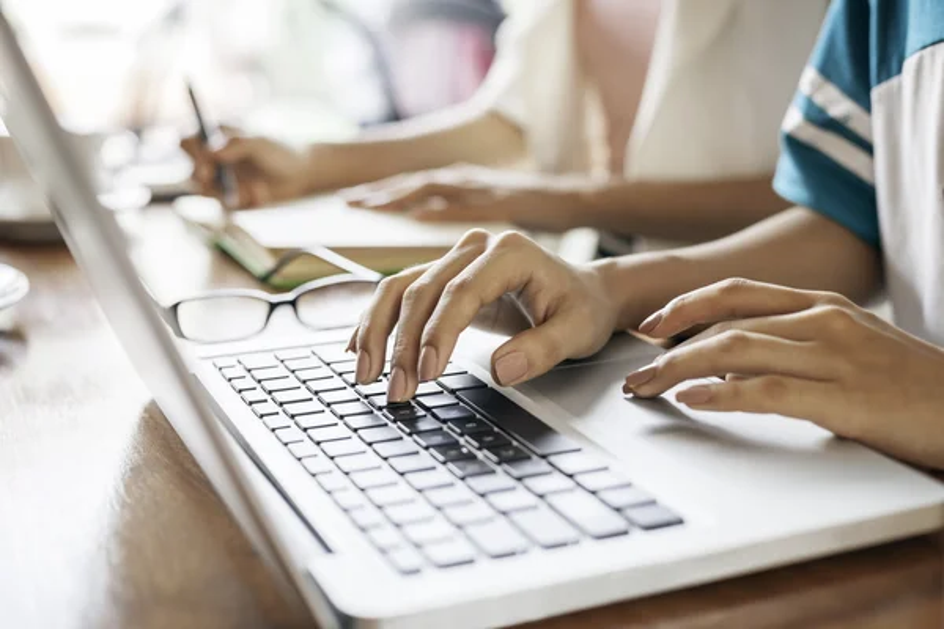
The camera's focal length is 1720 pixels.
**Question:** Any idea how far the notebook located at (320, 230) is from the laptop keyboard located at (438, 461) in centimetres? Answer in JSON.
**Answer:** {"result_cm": 43.3}

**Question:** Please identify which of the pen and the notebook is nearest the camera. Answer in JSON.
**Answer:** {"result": "notebook"}

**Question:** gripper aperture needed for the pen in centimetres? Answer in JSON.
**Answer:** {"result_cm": 1.1}

